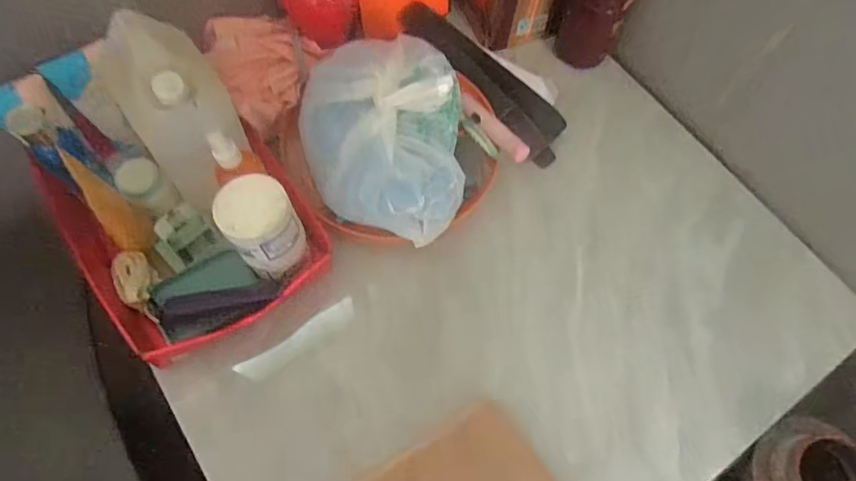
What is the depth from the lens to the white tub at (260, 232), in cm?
61.0
